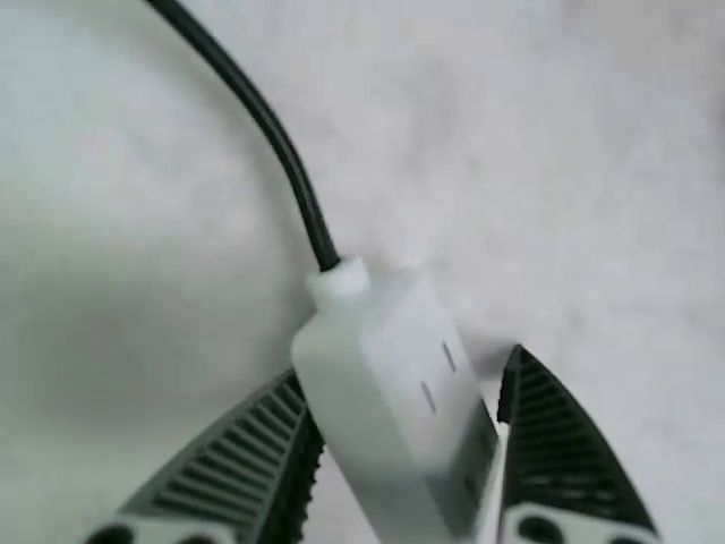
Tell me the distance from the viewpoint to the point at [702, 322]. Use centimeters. roughly 14.3 centimeters
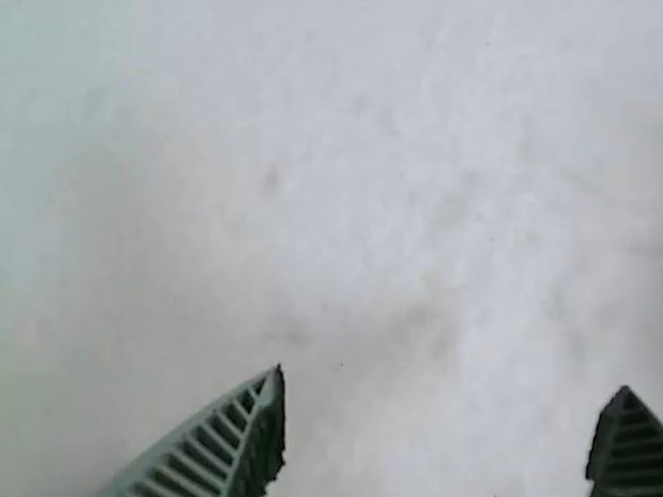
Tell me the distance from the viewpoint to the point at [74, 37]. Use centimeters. roughly 20.3 centimeters
